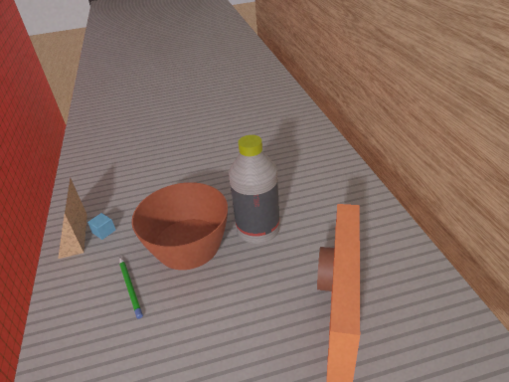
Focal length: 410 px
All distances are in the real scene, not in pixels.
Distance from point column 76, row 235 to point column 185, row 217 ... 0.153 m
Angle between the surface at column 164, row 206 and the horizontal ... 74 deg
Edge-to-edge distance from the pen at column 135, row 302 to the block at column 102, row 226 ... 0.053 m
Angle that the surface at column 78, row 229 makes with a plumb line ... 1 deg
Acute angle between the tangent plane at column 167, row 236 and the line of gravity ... 90 deg
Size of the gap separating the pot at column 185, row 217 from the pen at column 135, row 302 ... 0.039 m
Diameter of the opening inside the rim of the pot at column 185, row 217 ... 0.124 m
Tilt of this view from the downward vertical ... 51 deg
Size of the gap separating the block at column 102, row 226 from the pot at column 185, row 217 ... 0.066 m
